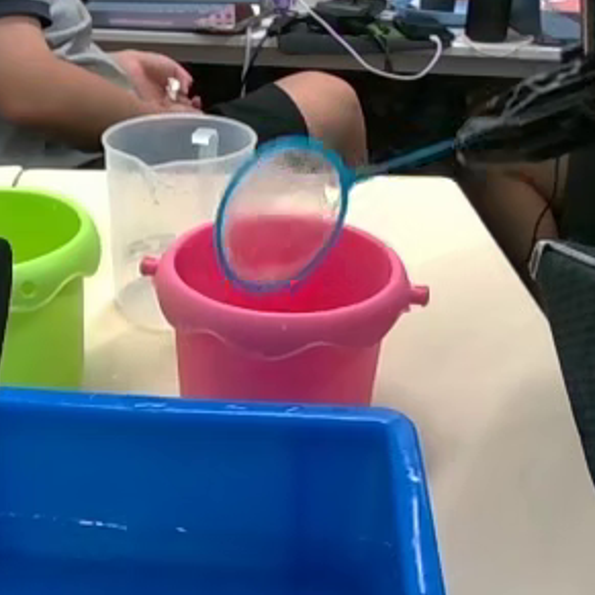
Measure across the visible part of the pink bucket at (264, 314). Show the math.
Actual span ≈ 10.1 cm
Opposite edges: (163, 313), (399, 316)
Span in the image = √((399 − 163)² + (316 − 313)²) = 236 px
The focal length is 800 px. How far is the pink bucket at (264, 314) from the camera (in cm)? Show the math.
Distance = focal length × actual span / span in the image = 800 × 10.1 / 236 = 34.2 cm
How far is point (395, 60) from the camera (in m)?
1.25
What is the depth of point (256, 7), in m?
1.49
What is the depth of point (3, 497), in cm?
30.8
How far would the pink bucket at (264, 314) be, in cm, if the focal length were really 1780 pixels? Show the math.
Distance = focal length × actual span / span in the image = 1780 × 10.1 / 236 = 76.2 cm
